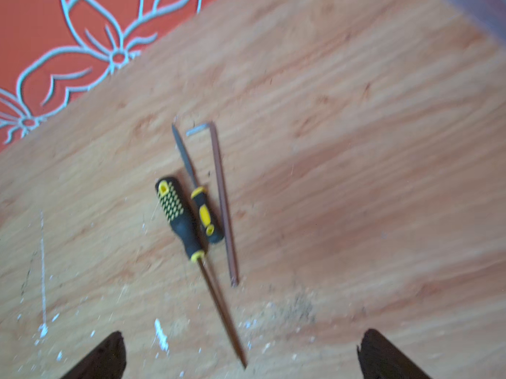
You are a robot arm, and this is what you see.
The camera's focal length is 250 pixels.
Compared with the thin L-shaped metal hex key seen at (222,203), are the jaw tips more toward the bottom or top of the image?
Bottom.
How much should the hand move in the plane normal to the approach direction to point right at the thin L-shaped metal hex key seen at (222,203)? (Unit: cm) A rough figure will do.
Left 2 cm / down 3 cm.
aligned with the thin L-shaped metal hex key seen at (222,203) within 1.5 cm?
nope
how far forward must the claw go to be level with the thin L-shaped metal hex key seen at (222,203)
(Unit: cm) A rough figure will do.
Roughly 17 cm.
